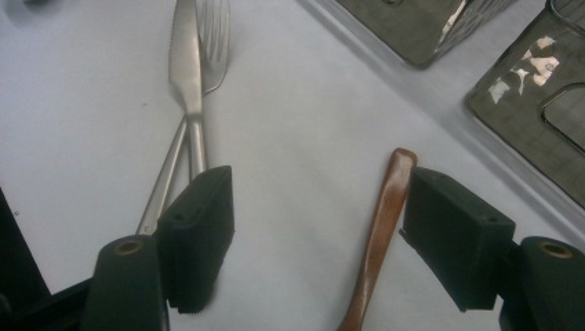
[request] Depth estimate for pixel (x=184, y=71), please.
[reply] About 198mm
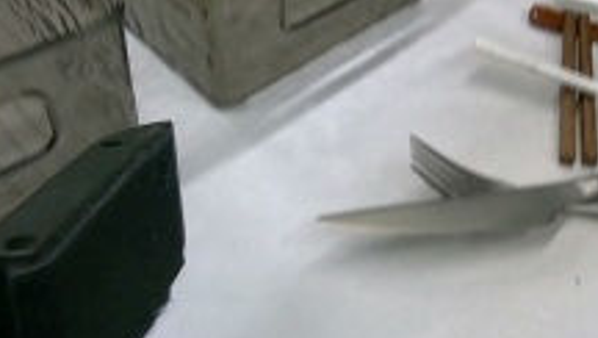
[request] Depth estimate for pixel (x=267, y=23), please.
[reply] About 262mm
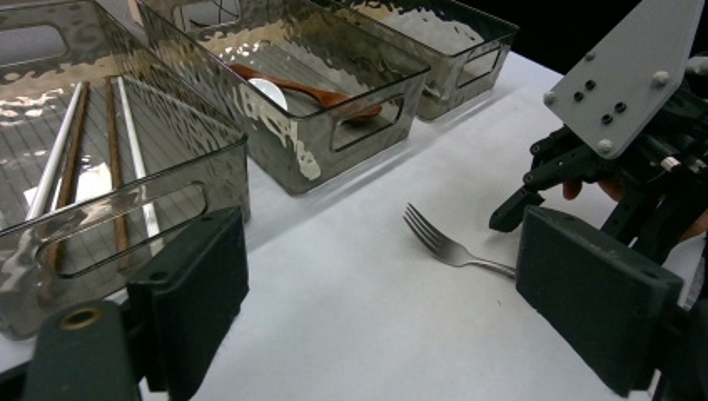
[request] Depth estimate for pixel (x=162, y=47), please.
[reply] About 355mm
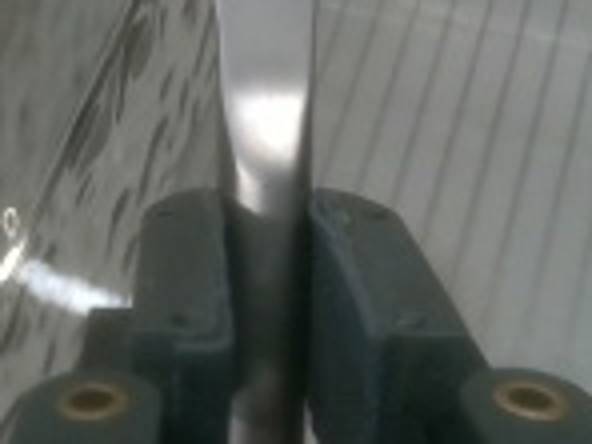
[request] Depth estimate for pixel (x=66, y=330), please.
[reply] About 229mm
